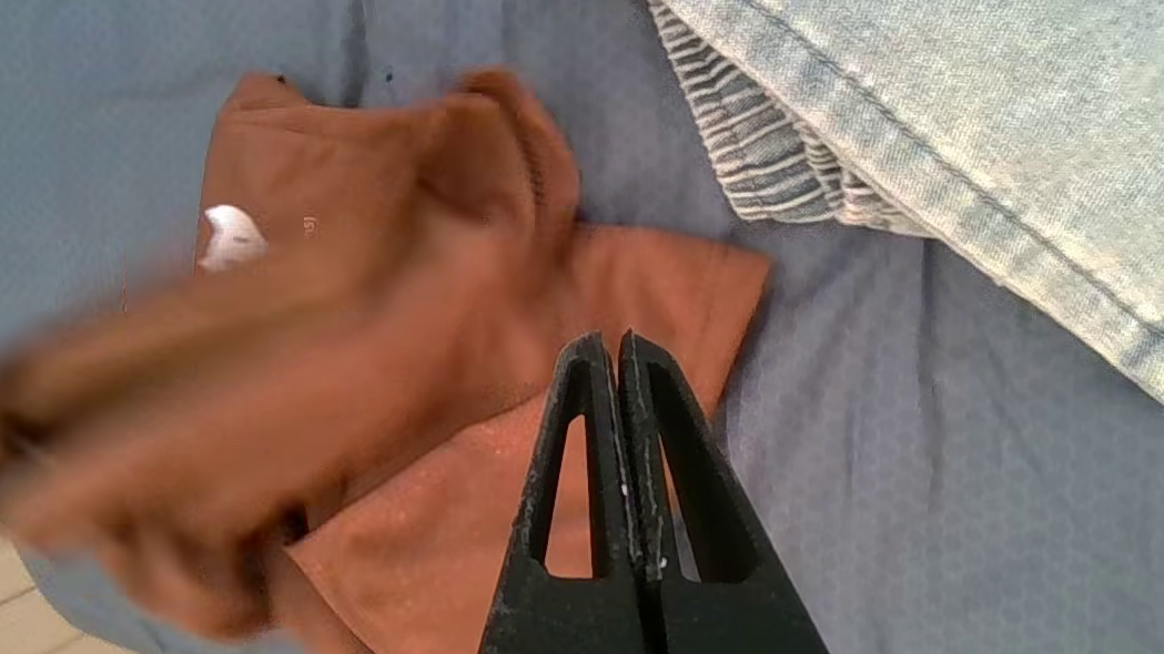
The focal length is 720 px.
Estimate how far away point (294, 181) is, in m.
0.270
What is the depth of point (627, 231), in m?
0.271
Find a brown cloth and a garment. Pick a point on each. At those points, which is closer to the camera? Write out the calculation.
Brown cloth: at (313, 385), depth ≈ 26.0 cm
Garment: at (1023, 91), depth ≈ 18.5 cm
Compare the depths: 18.5 < 26.0
Answer: garment
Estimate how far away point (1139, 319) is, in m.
0.214
